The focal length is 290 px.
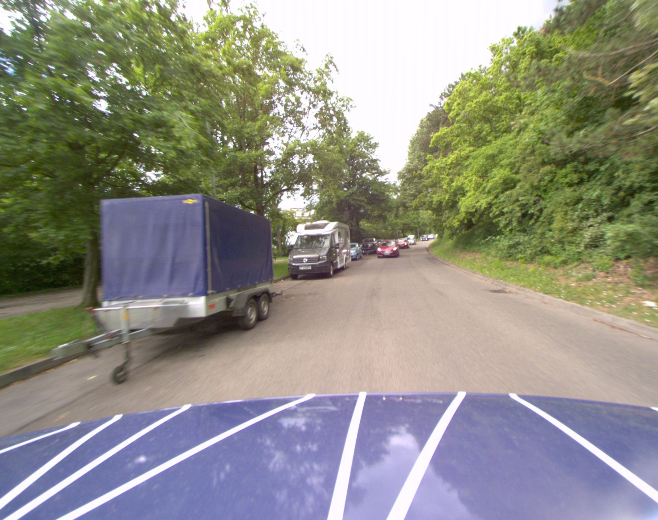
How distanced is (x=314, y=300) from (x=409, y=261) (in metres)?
13.3

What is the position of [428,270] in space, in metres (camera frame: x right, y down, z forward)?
(5.31, 0.57, 15.11)

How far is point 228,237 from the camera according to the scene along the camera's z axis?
5583 mm

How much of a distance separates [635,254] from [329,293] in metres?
7.95

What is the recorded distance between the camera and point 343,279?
13784 millimetres

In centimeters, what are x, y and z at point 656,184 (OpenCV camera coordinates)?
(773, -177, 597)

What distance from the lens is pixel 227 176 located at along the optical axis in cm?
1529

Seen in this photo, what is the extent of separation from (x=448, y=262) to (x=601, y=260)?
10866 millimetres

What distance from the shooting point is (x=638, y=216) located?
6.64 metres

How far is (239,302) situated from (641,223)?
8.66 meters

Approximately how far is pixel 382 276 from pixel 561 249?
7451 mm

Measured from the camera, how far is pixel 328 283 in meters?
12.8

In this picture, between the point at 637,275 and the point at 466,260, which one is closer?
the point at 637,275

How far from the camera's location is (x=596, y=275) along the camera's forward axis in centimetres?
656

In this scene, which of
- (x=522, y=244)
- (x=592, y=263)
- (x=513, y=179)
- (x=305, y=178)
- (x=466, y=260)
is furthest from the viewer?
(x=305, y=178)

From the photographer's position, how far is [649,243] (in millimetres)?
5253

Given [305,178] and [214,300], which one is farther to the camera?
[305,178]

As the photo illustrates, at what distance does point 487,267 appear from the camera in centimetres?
1186

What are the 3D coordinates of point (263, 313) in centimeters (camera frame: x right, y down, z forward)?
(-138, 114, 660)

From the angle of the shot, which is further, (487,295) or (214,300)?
(487,295)

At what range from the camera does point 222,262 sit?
531 centimetres

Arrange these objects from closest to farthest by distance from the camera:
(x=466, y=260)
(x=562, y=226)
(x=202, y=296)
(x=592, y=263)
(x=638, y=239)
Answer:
(x=202, y=296)
(x=638, y=239)
(x=592, y=263)
(x=562, y=226)
(x=466, y=260)

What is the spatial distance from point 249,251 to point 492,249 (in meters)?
12.9
